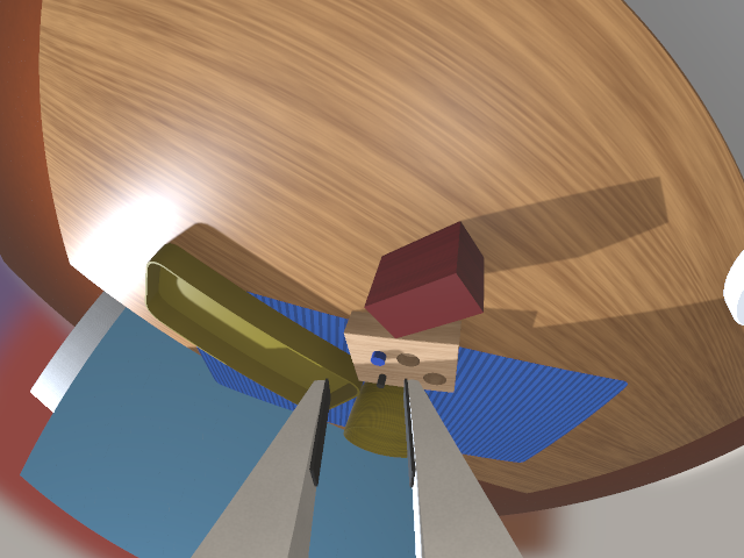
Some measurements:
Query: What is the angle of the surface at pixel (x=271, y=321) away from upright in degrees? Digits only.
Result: 0
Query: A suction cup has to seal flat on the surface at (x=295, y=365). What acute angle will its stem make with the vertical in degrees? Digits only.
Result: 0
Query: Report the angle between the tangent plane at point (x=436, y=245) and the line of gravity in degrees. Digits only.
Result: 0
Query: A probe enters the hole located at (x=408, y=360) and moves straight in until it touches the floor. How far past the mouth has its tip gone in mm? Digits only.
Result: 10
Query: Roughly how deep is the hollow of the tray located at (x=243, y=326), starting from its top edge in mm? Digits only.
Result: 25
